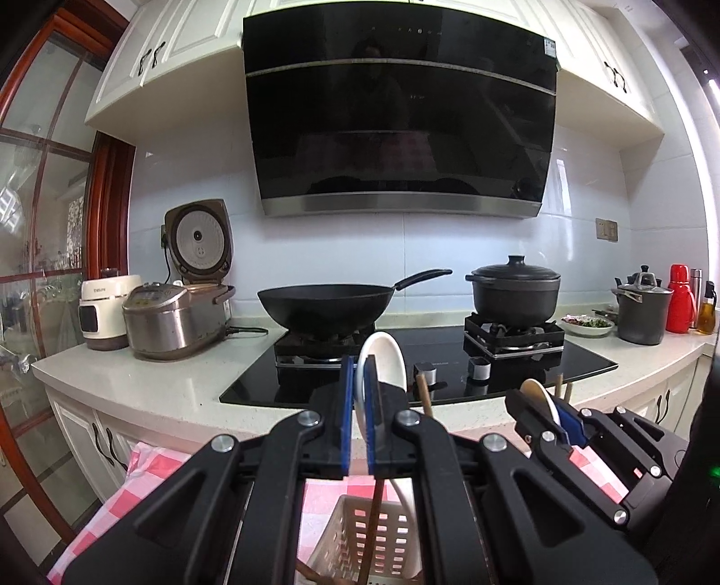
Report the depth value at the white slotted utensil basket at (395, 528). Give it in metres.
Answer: 0.158 metres
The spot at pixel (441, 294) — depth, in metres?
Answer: 0.907 metres
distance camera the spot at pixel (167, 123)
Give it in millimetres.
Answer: 751 millimetres
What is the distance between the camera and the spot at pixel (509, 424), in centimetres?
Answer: 31.9 centimetres
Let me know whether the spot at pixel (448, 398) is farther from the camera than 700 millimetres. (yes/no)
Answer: no
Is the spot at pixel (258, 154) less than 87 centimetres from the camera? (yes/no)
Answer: yes
